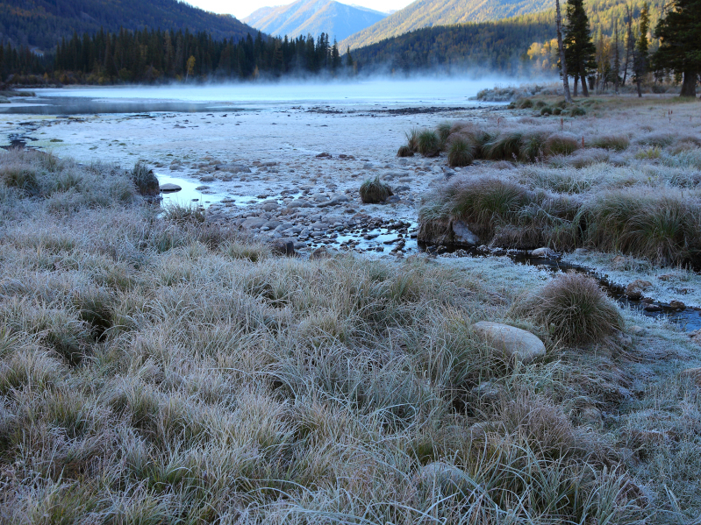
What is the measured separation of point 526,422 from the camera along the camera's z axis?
2596mm

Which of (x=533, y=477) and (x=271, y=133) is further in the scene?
(x=271, y=133)

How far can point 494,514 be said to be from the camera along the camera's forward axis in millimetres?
2055

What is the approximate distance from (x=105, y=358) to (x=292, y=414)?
56.6 inches

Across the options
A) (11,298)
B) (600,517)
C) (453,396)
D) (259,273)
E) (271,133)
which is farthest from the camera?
(271,133)

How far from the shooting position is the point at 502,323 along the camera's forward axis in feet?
13.2

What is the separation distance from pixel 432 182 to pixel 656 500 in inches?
378

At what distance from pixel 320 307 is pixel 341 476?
2.00 meters

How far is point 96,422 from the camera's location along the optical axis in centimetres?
252

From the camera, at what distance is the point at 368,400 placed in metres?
2.93

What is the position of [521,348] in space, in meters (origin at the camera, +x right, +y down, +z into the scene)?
(1.21, 0.61, 3.59)

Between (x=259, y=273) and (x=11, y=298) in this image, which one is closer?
(x=11, y=298)

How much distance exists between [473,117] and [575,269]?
76.1ft

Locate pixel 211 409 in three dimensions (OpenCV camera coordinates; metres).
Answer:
(-0.69, 0.73, 2.58)

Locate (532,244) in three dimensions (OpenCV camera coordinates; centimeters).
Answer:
(264, -27, 732)

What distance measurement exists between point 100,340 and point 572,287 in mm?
3765

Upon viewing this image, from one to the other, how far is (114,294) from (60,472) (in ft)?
8.34

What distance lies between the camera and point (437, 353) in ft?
11.2

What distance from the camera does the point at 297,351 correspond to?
335 centimetres

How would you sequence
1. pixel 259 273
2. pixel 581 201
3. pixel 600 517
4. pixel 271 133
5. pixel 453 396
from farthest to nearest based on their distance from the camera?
pixel 271 133
pixel 581 201
pixel 259 273
pixel 453 396
pixel 600 517

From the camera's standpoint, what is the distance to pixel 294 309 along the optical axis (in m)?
4.21

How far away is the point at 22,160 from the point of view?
430 inches

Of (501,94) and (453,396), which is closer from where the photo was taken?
(453,396)
